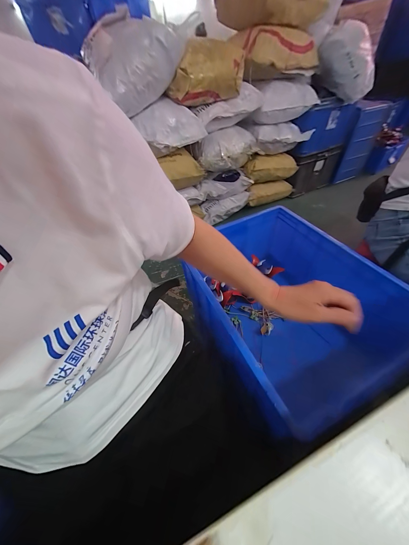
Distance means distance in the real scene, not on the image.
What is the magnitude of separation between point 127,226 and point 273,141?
1.487m

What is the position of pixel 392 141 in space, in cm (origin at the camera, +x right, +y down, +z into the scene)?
(170.5, -118.8, 183.1)

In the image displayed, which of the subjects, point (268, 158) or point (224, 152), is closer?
point (224, 152)

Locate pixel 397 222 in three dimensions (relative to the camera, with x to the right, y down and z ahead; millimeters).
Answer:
(547, -143, 572)

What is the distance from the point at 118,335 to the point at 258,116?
1.548m

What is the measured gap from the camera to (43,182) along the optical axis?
12.1 cm

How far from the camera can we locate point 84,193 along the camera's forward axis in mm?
133

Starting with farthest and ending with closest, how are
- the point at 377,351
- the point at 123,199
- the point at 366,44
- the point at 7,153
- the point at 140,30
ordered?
the point at 366,44 → the point at 140,30 → the point at 377,351 → the point at 123,199 → the point at 7,153

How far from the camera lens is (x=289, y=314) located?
301mm

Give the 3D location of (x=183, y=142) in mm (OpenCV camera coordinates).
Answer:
(-121, -735, 1145)

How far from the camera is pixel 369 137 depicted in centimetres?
170.8

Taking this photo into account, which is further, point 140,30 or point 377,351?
point 140,30

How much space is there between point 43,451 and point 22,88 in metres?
0.333

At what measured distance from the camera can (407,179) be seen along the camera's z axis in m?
0.540

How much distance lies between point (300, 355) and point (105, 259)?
646mm

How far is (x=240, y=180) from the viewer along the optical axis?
1479mm

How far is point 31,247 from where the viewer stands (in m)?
0.134

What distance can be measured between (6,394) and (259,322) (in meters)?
0.609

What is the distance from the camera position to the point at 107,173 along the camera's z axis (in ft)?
0.460

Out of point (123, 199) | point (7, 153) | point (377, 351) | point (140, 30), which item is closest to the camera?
point (7, 153)

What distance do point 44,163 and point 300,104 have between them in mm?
1716

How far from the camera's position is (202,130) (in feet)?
3.623

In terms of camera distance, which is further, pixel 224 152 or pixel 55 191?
pixel 224 152
